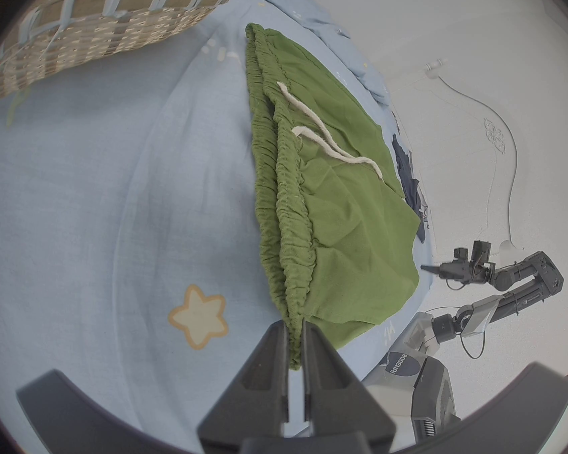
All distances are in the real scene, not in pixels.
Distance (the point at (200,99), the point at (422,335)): 0.664 metres
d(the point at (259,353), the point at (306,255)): 0.064 metres
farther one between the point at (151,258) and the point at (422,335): the point at (422,335)
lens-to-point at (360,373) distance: 0.182 metres
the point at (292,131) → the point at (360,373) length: 0.308 metres
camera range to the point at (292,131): 0.141 metres
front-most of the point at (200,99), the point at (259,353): the point at (259,353)
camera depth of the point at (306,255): 0.109 metres
